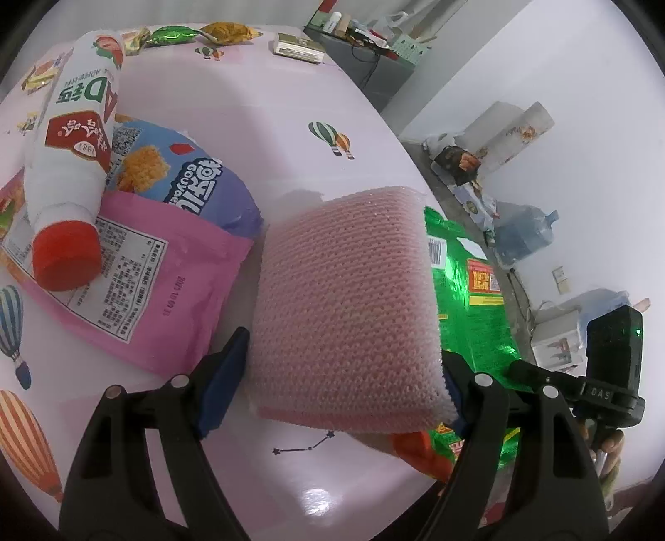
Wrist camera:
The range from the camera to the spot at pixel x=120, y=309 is 9.2cm.
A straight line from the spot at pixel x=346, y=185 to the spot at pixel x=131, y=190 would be 16.0cm long.
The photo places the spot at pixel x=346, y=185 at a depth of 20.3cm.
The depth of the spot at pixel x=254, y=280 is 13.6cm.
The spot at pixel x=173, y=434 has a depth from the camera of 4.8cm.
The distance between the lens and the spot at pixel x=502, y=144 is 112.3cm.
